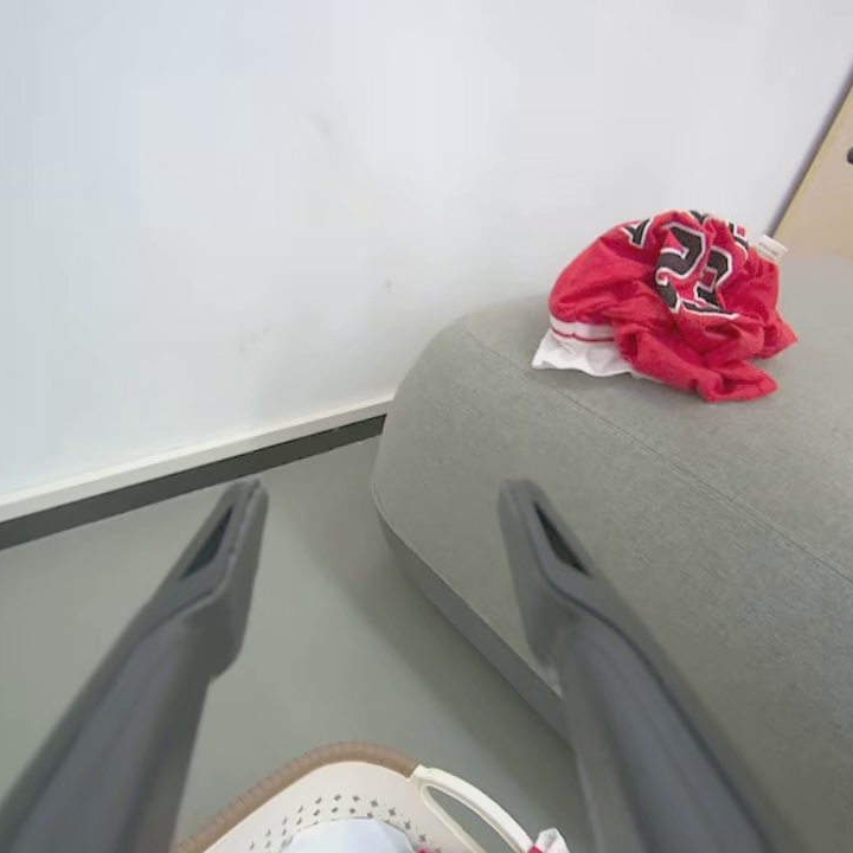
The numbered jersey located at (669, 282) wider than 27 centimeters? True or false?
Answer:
False
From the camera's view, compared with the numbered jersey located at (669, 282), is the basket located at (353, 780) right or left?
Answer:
Left
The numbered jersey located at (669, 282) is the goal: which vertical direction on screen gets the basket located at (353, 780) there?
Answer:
Up
